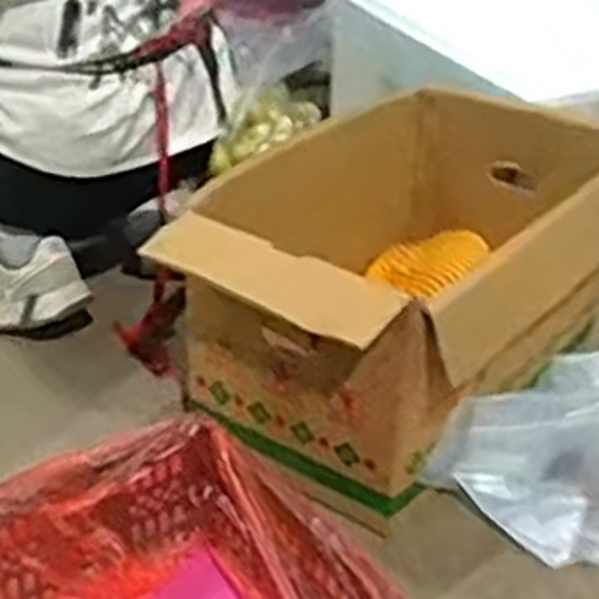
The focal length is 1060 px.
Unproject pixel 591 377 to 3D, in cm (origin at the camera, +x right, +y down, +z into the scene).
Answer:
(38.1, 10.5, 145.3)

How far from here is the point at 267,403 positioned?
1.240 meters

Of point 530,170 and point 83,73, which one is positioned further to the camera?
point 530,170

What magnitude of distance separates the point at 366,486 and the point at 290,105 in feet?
3.441

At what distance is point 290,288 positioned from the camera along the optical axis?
3.432 feet

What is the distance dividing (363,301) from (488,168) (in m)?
0.608

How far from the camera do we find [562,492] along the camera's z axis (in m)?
1.250

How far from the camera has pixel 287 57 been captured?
2.109 m

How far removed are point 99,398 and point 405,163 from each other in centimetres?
56.8

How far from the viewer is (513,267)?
140.5 centimetres

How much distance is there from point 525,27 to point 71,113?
932mm

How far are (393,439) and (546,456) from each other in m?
0.230

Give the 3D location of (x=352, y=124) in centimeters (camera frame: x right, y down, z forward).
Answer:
(7.5, -25.8, 161.4)

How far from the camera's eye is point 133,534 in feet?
3.424

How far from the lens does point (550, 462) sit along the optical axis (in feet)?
4.139

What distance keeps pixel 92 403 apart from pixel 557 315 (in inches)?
24.72

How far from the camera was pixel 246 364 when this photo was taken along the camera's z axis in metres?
1.223

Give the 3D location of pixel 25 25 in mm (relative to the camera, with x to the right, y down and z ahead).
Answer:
(-329, -329, 1269)

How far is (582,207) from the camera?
1402 millimetres
